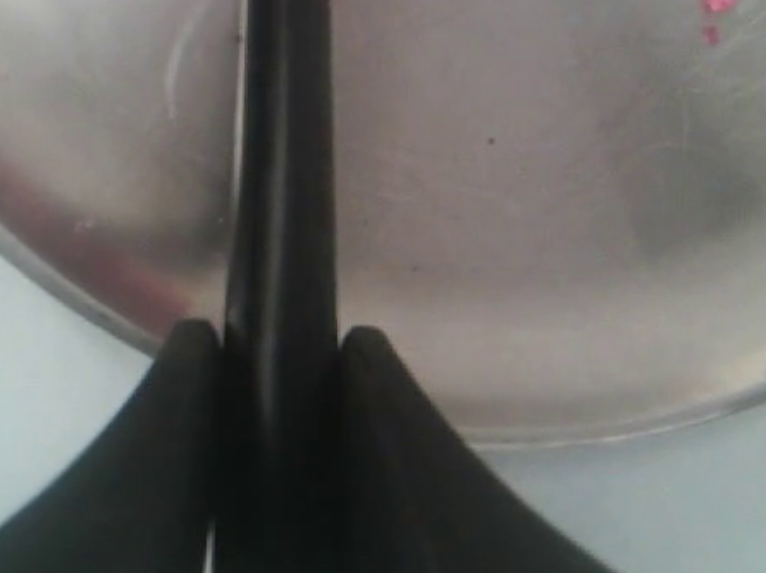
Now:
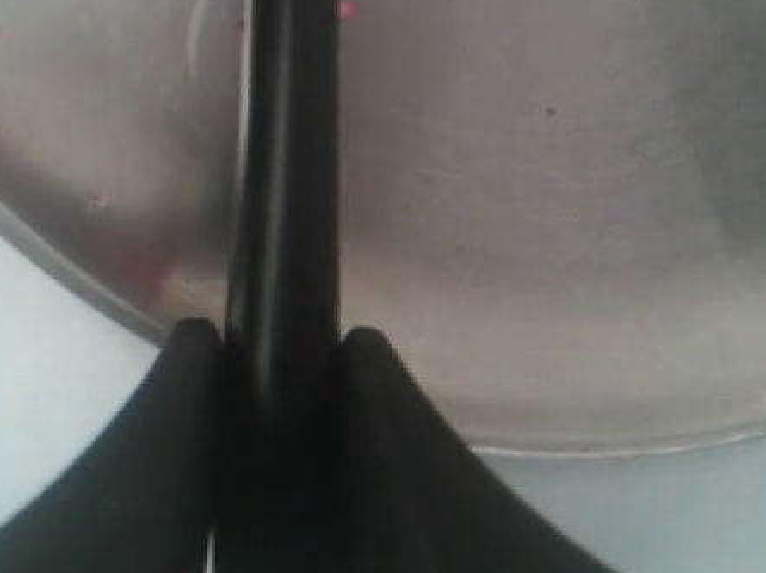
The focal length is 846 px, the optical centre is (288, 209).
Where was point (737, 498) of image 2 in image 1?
[671, 484]
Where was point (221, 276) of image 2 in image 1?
[210, 277]
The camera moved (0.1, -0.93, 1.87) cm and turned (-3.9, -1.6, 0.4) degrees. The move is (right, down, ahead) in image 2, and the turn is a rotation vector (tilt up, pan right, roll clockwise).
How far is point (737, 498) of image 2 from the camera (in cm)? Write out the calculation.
Same point in image 1: (671, 484)
Lens distortion: small
With the camera's turn undone = (671, 484) rotated by (3.9, 1.6, -0.4) degrees = (694, 422)
Shift in y = 422 - 498 = -76 px
Pixels from centre = 422 - 209 = 213 px
Depth = (focal length × move down - pixels from centre × move ahead) / shift = (846 × (-0.93) - 213 × 1.87) / (-76) = (-786.78 - 398.31) / (-76) = -1185.09 / (-76) = 15.6 cm
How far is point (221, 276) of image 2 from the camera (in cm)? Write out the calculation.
Same point in image 1: (210, 277)
Lens distortion: small
With the camera's turn undone = (210, 277) rotated by (3.9, 1.6, -0.4) degrees = (234, 220)
Shift in y = 220 - 276 = -56 px
Pixels from centre = 220 - 209 = 11 px
Depth = (focal length × move down - pixels from centre × move ahead) / shift = (846 × (-0.93) - 11 × 1.87) / (-56) = (-786.78 - 20.57) / (-56) = -807.35 / (-56) = 14.4 cm
